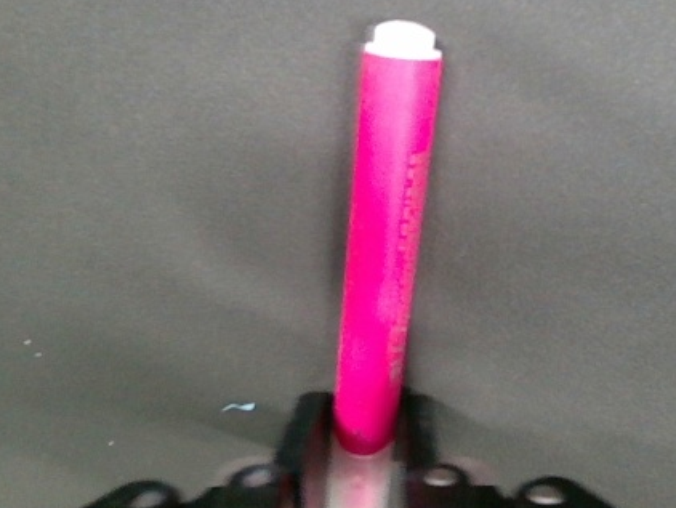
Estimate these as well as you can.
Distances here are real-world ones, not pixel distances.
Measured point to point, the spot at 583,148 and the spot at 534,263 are 0.029m apart.
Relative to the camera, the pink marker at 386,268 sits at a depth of 0.133m.
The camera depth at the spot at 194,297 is 0.159m.
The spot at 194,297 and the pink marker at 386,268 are 0.053m apart.
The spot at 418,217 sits 0.133m from the camera.
